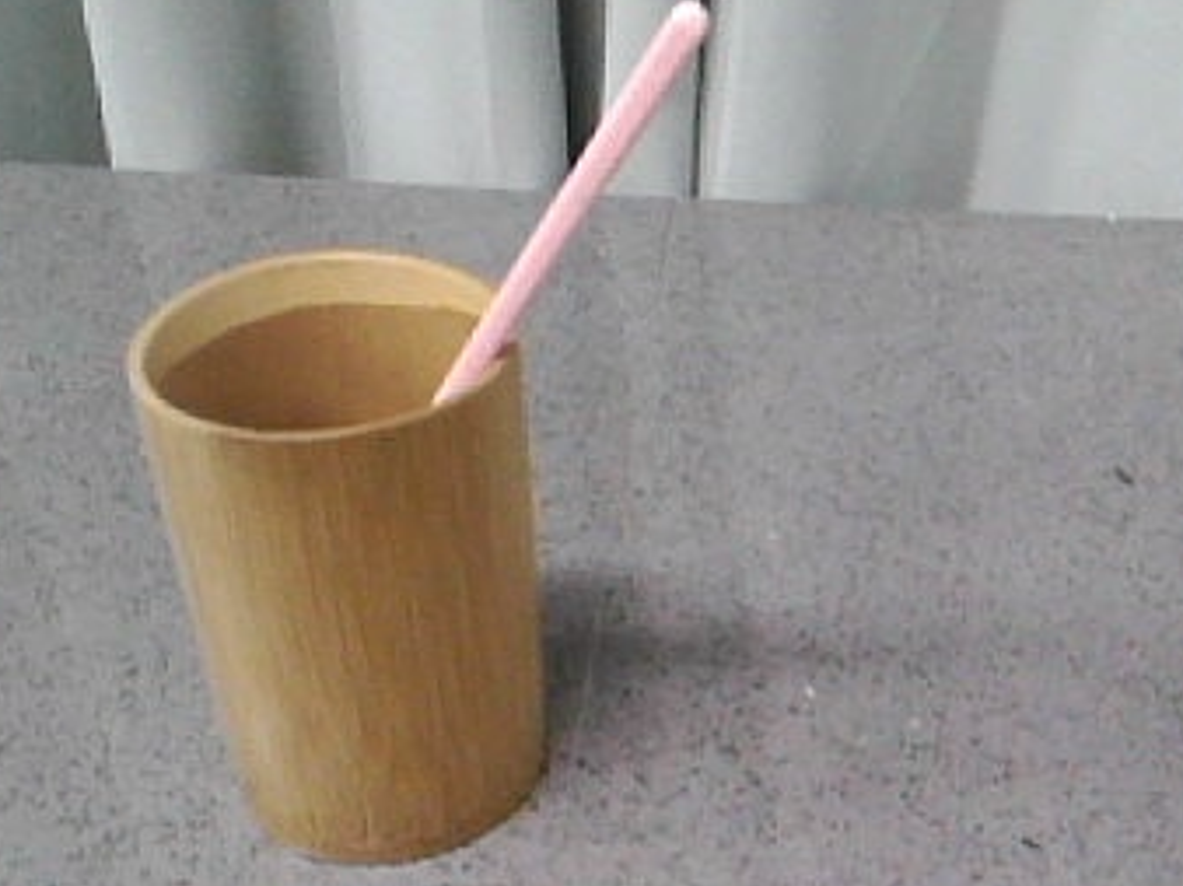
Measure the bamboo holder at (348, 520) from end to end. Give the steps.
True size ≈ 14.6 cm
Edge pixels: (300, 256), (432, 851)
Apparent size = sqrt((432 - 300)^2 + (851 - 256)^2) = 609 px
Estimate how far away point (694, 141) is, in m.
0.723
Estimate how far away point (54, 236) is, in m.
0.665
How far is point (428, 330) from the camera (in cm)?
40.8
